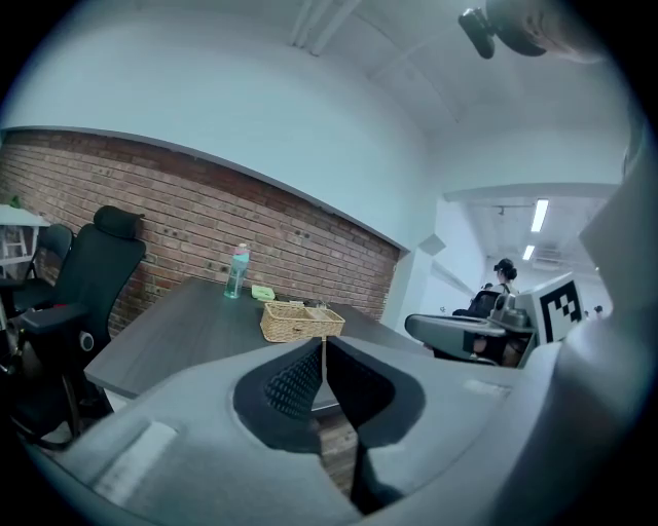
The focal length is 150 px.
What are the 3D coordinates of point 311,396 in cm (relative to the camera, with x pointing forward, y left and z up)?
(8.2, 1.1, -8.9)

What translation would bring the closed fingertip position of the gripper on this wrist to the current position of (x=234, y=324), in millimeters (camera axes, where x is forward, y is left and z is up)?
(369, 333, -170)

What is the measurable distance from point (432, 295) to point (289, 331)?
231.3cm

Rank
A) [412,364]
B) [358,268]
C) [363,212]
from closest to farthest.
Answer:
[412,364], [363,212], [358,268]

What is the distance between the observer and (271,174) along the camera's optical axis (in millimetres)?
786

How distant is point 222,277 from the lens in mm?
837

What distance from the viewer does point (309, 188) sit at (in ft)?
2.977

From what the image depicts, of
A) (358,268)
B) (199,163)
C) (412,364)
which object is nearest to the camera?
(412,364)

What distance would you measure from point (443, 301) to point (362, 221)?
7.817 ft

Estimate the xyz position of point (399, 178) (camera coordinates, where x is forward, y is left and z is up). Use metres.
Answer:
(1.311, -0.696, 0.800)

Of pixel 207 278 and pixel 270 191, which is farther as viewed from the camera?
pixel 270 191

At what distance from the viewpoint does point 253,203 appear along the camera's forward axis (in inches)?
34.62

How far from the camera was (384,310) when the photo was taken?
5.205 ft

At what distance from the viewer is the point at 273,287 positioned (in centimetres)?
100.4

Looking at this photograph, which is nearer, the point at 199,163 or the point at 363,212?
the point at 199,163

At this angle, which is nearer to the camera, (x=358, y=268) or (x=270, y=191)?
(x=270, y=191)

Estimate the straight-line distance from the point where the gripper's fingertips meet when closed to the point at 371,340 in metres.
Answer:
0.700

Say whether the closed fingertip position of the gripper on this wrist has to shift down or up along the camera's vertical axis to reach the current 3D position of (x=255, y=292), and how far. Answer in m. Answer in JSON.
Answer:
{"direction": "down", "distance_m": 0.123}

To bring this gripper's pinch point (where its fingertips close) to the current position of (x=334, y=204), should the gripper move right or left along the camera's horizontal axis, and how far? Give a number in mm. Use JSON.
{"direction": "right", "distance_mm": 43}

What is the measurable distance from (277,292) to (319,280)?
32.4cm

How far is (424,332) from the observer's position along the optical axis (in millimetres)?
133

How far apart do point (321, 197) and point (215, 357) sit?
3.112 ft

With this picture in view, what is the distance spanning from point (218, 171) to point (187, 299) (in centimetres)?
75.0

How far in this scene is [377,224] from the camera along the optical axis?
48.00 inches

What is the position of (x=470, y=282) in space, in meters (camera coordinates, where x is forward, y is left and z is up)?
(2.934, -3.445, -0.505)

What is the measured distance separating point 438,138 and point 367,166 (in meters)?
1.473

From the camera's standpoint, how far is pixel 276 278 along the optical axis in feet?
3.303
